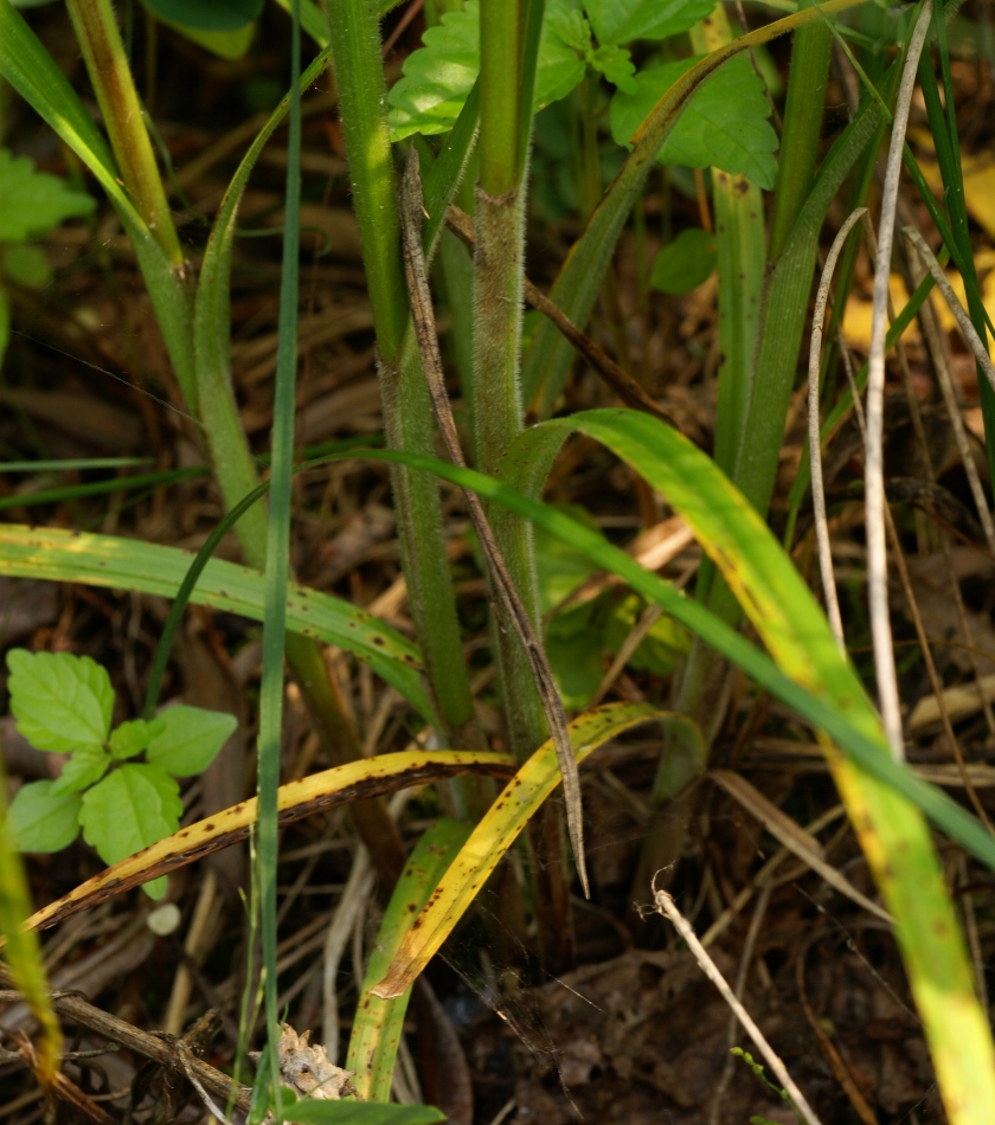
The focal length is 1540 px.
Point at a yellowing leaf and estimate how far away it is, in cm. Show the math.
Position in the image: (500, 839)
Edges: (374, 995), (611, 704)
Size in the image = √((611 − 374)² + (995 − 704)²) = 375 px
True size ≈ 7.7 cm
Distance = focal length × true size / size in the image = 1540 × 7.7 / 375 = 31.6 cm
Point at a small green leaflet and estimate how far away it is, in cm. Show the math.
Position in the image: (707, 120)
Edges: (615, 94), (777, 141)
Size in the image = √((777 − 615)² + (141 − 94)²) = 169 px
True size ≈ 3.5 cm
Distance = focal length × true size / size in the image = 1540 × 3.5 / 169 = 31.9 cm
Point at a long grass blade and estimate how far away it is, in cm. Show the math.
Position in the image: (288, 810)
Edges: (25, 924), (508, 757)
Size in the image = √((508 − 25)² + (924 − 757)²) = 511 px
True size ≈ 10.6 cm
Distance = focal length × true size / size in the image = 1540 × 10.6 / 511 = 31.9 cm
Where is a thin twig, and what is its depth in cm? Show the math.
Position in the image: (477, 515)
Edges: (412, 148), (590, 894)
Size in the image = √((590 − 412)² + (894 − 148)²) = 767 px
True size ≈ 15.0 cm
Distance = focal length × true size / size in the image = 1540 × 15.0 / 767 = 30.1 cm
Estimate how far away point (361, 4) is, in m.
0.284
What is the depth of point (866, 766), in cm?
22.6
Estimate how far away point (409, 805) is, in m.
0.461
